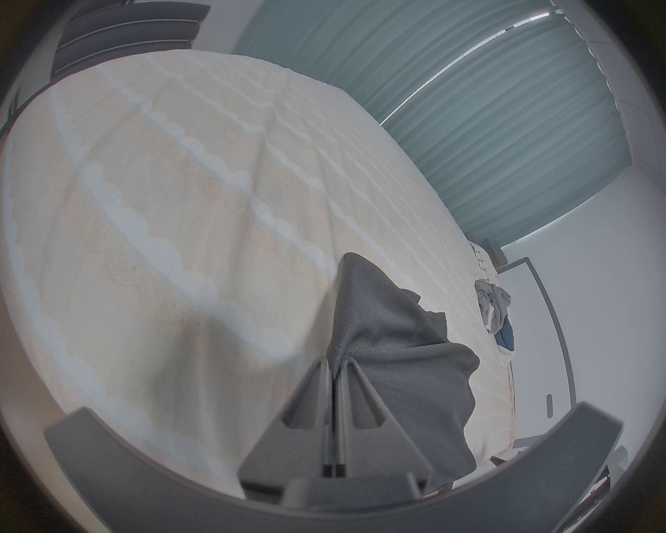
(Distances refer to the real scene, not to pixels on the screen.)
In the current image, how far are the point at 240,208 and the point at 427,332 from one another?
8.60 inches

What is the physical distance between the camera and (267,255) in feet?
0.381

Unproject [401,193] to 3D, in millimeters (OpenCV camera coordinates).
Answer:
(168, -176, 401)

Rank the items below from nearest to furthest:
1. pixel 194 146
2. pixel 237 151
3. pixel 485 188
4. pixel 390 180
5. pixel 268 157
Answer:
1. pixel 194 146
2. pixel 237 151
3. pixel 268 157
4. pixel 390 180
5. pixel 485 188

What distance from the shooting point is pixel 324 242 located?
0.155 m

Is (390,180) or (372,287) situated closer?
(372,287)

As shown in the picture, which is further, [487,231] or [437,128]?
[487,231]

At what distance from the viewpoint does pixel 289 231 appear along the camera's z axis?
0.135 meters

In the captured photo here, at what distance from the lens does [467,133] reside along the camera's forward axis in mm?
980

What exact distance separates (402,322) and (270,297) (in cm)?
12.4

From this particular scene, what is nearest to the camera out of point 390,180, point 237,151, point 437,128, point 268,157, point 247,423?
point 247,423

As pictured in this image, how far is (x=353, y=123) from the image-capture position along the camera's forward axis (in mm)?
458

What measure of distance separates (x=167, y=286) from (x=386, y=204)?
309 millimetres

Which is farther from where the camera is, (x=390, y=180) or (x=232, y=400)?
(x=390, y=180)

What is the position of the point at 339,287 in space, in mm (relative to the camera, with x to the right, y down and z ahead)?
(6, 17, 145)

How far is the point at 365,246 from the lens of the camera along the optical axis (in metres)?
0.198

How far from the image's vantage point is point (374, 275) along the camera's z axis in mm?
159

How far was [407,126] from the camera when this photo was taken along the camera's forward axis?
112.9cm

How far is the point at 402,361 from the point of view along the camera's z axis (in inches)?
6.02

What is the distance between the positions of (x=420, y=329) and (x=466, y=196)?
174.0 cm

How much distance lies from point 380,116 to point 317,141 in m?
1.409

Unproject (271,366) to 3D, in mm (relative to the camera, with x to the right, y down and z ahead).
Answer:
(-34, 56, 90)

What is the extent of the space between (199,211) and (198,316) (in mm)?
65
